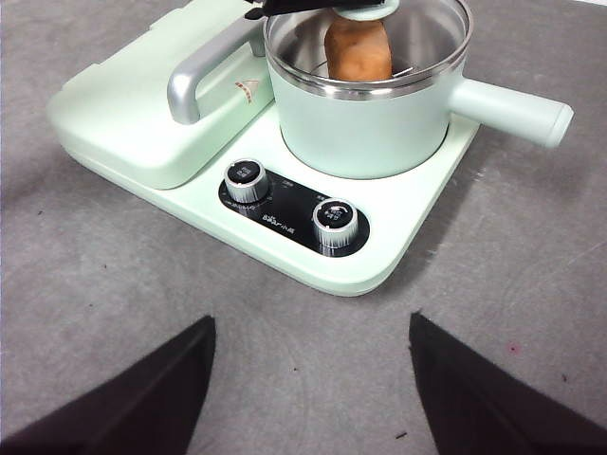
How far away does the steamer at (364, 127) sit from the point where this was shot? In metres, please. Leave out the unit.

0.310

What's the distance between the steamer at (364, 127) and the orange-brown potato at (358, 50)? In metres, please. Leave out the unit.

0.064

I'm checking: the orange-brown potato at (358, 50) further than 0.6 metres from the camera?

nope

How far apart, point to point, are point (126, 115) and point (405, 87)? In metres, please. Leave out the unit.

0.242

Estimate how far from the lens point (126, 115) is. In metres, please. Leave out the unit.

0.376

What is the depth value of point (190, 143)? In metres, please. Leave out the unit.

0.355

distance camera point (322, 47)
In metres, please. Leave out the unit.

0.372

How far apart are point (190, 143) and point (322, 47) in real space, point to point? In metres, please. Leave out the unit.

0.141

